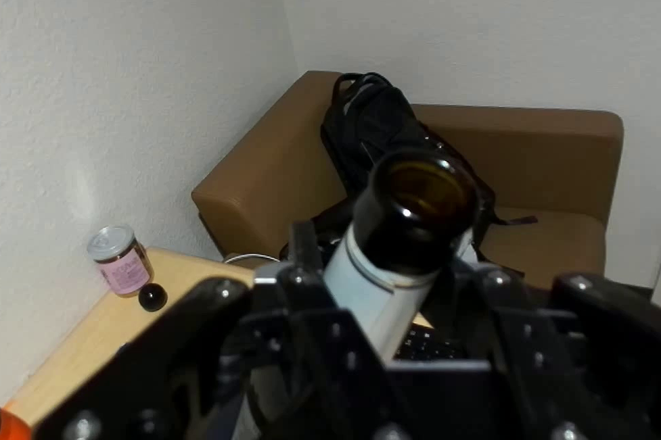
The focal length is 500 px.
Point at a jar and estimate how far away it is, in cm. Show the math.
Pixel: (115, 249)
Edge pixels: (102, 228), (139, 288)
Span in the image = sqrt((139 - 102)^2 + (288 - 228)^2) = 70 px
Actual span: about 12.9 cm
Depth = focal length * actual span / span in the image = 500 * 12.9 / 70 = 92.1 cm
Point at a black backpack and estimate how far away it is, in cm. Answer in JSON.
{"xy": [371, 126], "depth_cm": 113.2}
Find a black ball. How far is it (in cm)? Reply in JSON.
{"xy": [151, 295], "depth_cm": 88.2}
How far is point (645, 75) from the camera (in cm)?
110.2
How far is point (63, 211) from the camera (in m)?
0.86
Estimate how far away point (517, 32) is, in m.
1.16
